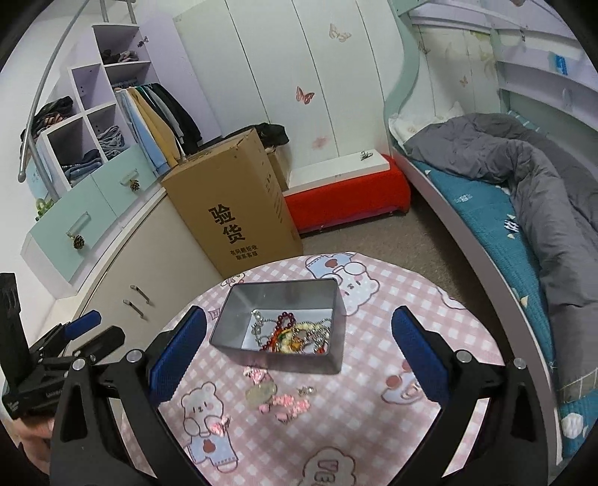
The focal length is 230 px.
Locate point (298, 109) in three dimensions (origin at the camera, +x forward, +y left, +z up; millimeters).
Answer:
(1327, 0, 873)

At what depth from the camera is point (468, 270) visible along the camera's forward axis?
961 millimetres

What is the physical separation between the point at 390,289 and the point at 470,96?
71.79 inches

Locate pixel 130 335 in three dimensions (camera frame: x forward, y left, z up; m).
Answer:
(0.609, 0.591, -0.326)

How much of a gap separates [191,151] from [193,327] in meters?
1.433

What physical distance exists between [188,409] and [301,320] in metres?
0.213

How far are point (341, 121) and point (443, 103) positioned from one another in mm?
793

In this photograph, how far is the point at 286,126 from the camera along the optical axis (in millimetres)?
1404

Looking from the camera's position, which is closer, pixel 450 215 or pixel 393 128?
pixel 450 215

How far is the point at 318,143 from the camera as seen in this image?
147.9cm

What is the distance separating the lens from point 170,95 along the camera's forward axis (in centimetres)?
104.8

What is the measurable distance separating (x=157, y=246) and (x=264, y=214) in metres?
0.504

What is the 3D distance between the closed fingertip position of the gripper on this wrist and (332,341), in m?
0.099

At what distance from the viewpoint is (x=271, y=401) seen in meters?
0.225

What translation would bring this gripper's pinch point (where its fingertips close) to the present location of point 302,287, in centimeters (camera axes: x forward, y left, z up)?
(14.8, -0.3, -1.7)

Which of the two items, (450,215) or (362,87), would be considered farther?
(362,87)

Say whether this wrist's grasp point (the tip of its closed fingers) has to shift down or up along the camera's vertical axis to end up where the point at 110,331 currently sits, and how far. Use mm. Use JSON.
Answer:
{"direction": "down", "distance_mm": 33}

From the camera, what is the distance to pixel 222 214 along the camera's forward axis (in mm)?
1018

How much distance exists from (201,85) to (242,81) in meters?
0.287

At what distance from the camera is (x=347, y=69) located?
1128mm

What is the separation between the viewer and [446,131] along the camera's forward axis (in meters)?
1.019

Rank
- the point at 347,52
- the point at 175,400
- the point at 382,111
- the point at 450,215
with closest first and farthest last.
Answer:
the point at 175,400
the point at 450,215
the point at 347,52
the point at 382,111

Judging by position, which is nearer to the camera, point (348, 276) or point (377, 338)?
point (377, 338)

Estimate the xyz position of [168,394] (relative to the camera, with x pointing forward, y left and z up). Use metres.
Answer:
(0.063, 0.049, -0.057)

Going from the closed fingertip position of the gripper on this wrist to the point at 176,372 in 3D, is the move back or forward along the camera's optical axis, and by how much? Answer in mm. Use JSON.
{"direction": "back", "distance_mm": 56}

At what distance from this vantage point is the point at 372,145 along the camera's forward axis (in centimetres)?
146.4

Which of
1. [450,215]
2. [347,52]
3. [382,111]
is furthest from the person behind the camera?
[382,111]
